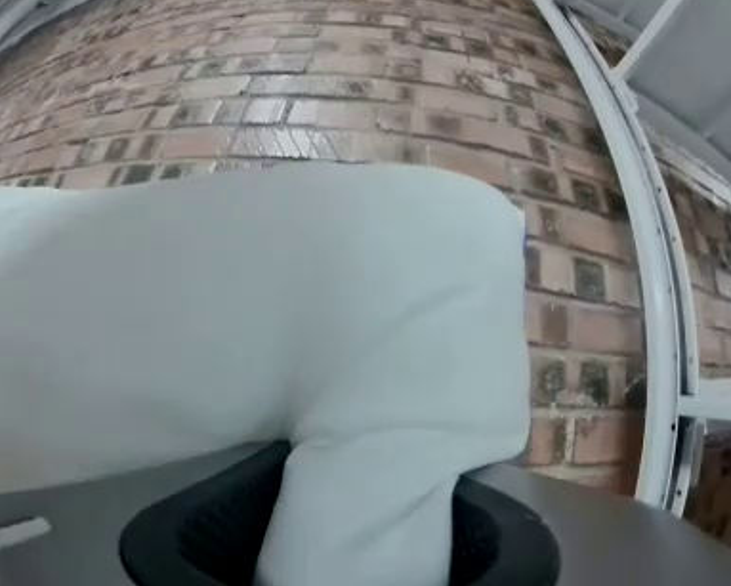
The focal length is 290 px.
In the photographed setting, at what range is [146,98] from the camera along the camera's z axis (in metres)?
0.352

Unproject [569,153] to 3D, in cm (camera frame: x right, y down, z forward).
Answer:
(29.4, -19.9, 34.9)

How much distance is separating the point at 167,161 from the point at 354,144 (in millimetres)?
248

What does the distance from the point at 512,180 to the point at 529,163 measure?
4.7 centimetres

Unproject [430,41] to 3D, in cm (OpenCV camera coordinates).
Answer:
(12.1, -43.8, 40.9)

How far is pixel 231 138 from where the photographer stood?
32.3cm

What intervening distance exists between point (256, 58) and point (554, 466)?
68.4 cm

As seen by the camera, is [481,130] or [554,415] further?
[481,130]

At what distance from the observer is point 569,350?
27.2 cm

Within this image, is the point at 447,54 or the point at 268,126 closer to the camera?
the point at 268,126

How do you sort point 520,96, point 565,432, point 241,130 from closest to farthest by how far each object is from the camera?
point 565,432 → point 241,130 → point 520,96

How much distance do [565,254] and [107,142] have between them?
665 millimetres

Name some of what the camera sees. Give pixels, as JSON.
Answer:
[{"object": "cushion", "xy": [199, 319]}]

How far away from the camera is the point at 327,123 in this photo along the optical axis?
13.16 inches

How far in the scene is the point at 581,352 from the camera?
27.2 cm

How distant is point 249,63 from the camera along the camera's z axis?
1.224 feet

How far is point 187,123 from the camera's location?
1.089ft

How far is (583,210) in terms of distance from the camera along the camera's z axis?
0.322 meters
